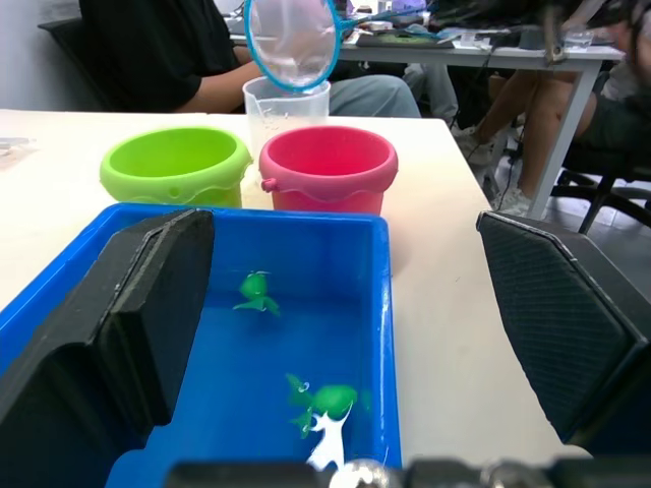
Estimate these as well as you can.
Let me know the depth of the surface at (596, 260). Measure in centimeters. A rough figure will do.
7 cm

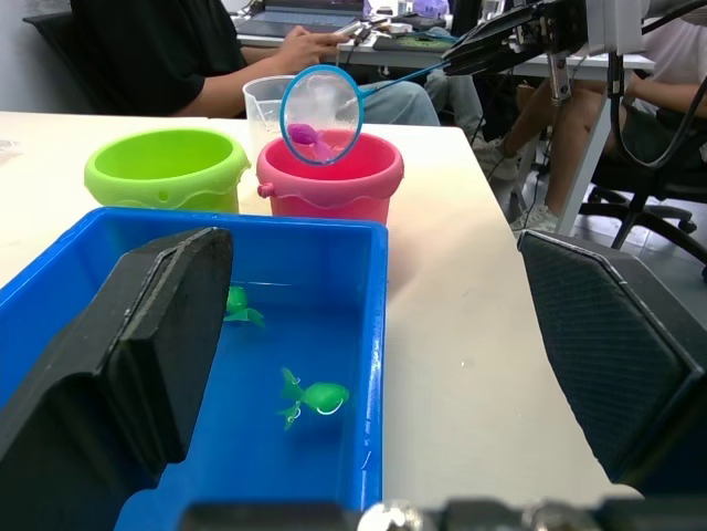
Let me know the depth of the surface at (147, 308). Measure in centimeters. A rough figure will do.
6 cm

